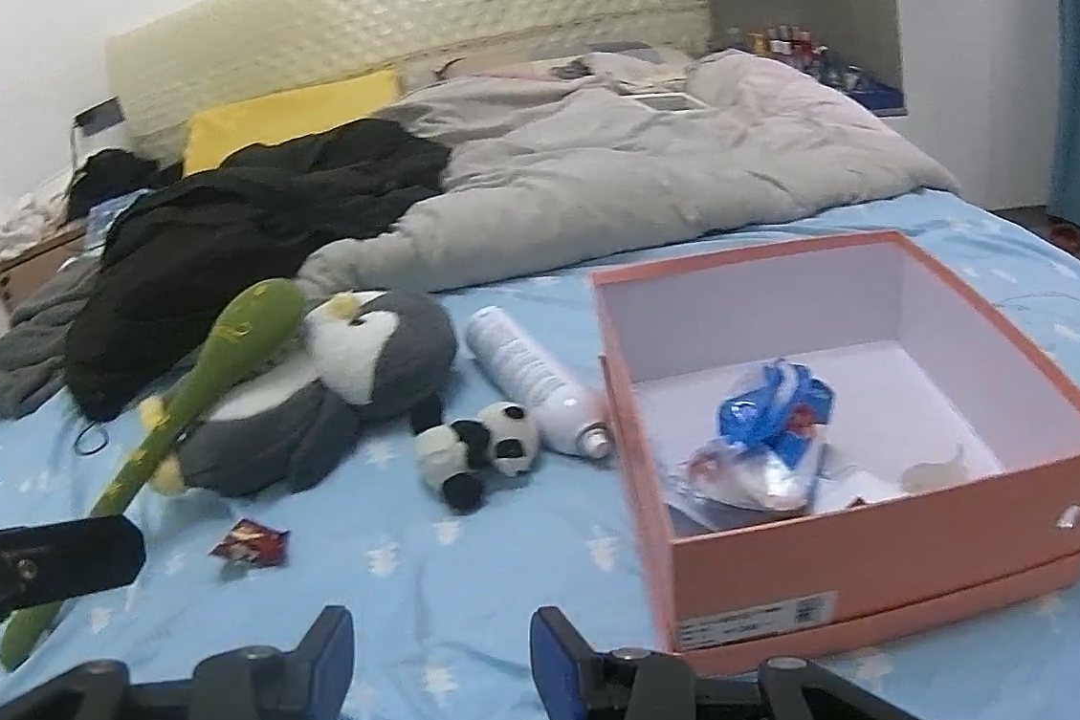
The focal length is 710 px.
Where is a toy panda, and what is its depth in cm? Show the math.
Location: (500, 438)
Edges: (421, 476), (517, 404)
Apparent span = sqrt((517 - 421)^2 + (476 - 404)^2) = 120 px
True span ≈ 9.8 cm
Depth = focal length * true span / apparent span = 710 * 9.8 / 120 = 58.0 cm
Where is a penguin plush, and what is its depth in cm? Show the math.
Location: (367, 356)
Edges: (195, 487), (438, 303)
Apparent span = sqrt((438 - 195)^2 + (487 - 303)^2) = 305 px
True span ≈ 28.7 cm
Depth = focal length * true span / apparent span = 710 * 28.7 / 305 = 66.8 cm
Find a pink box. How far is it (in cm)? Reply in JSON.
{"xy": [931, 373], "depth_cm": 52.9}
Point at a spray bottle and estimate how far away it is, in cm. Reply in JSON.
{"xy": [569, 417], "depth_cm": 56.7}
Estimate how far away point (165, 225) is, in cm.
85.2
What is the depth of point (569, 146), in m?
1.024
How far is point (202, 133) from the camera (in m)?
1.818
